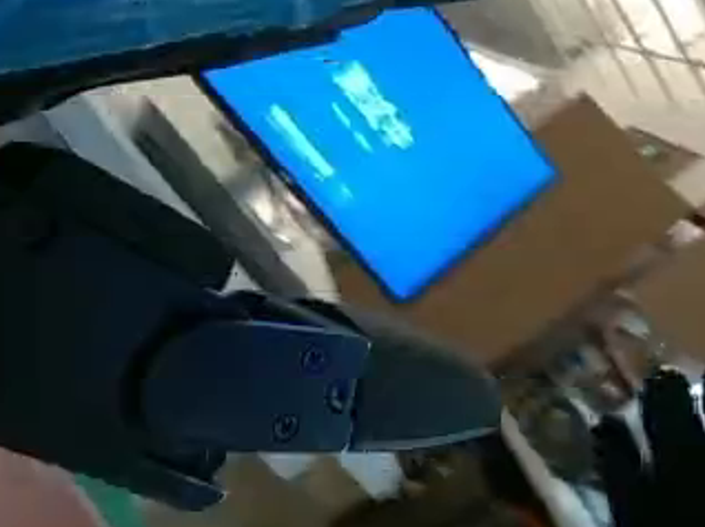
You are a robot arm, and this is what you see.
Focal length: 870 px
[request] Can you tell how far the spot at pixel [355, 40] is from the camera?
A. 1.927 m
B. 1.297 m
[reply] B. 1.297 m
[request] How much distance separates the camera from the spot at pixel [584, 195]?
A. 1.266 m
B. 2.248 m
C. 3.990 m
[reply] C. 3.990 m
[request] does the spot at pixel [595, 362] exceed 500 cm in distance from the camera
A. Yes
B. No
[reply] B. No
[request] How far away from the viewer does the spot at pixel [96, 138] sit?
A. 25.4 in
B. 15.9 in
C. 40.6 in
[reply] C. 40.6 in
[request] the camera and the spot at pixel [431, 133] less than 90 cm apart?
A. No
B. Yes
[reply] A. No
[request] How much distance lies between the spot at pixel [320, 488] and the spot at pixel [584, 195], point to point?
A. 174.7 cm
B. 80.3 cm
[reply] A. 174.7 cm
